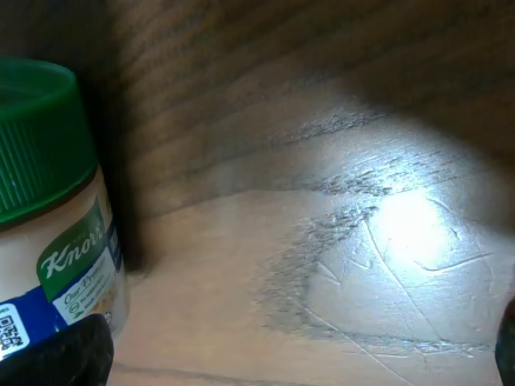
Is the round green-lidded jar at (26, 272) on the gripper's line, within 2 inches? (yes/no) No.
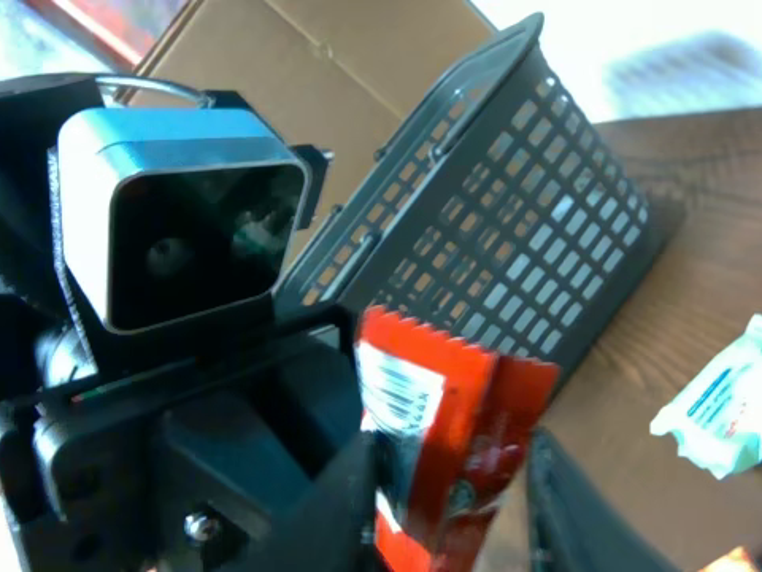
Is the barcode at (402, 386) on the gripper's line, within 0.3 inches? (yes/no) No.
